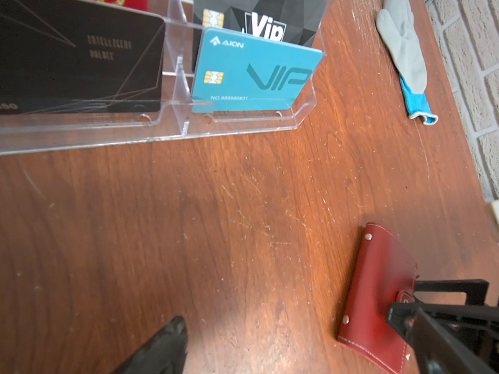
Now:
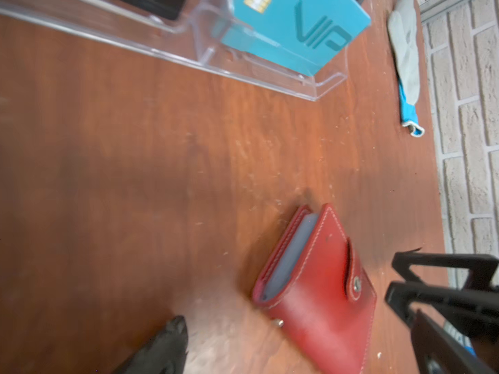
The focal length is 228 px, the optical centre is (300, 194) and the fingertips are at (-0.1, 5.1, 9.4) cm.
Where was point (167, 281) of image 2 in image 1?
[176, 308]
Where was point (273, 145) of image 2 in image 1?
[257, 179]
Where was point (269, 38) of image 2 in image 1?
[236, 96]
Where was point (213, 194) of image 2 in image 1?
[206, 233]
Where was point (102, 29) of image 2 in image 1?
[108, 137]
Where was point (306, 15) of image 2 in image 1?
[259, 71]
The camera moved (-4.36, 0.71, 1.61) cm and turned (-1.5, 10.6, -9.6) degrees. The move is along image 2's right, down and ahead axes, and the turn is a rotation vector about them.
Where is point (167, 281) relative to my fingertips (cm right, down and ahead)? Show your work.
Same point in image 1: (176, 308)
Lens distortion: small
Without the rotation = (176, 308) rotated by (1.5, -10.6, 9.6) degrees = (96, 287)
Disparity in x = 96 - 167 = -71 px
Pixels from centre = 96 - 300 = -204 px
Depth = (focal length × move right - pixels from centre × move ahead) / disparity = (228 × (-4.36) - (-204) × 1.61) / (-71) = (-994.08 - (-328.44)) / (-71) = -665.64 / (-71) = 9.4 cm
Right of the camera ≈ -5.5 cm
Down from the camera ≈ 3.3 cm
From the fingertips = (right, down, depth) - fingertips = (-5.5, 3.3, 9.4) - (-0.1, 5.1, 9.4) = (-5.4, -1.8, 0.0) cm
Would closing now pinch that exact spot? no
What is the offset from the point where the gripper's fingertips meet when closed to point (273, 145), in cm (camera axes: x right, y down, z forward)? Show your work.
Same point in image 1: (257, 179)
Lens distortion: small
Without the rotation = (257, 179) rotated by (1.5, -10.6, 9.6) degrees = (215, 161)
Disparity in x = 215 - 273 = -58 px
Pixels from centre = 215 - 300 = -85 px
Depth = (focal length × move right - pixels from centre × move ahead) / disparity = (228 × (-4.36) - (-85) × 1.61) / (-58) = (-994.08 - (-136.85)) / (-58) = -857.23 / (-58) = 14.8 cm
Right of the camera ≈ -1.7 cm
Down from the camera ≈ -3.0 cm
From the fingertips = (right, down, depth) - fingertips = (-1.7, -3.0, 14.8) - (-0.1, 5.1, 9.4) = (-1.6, -8.1, 5.4) cm
Would closing now pinch that exact spot? no
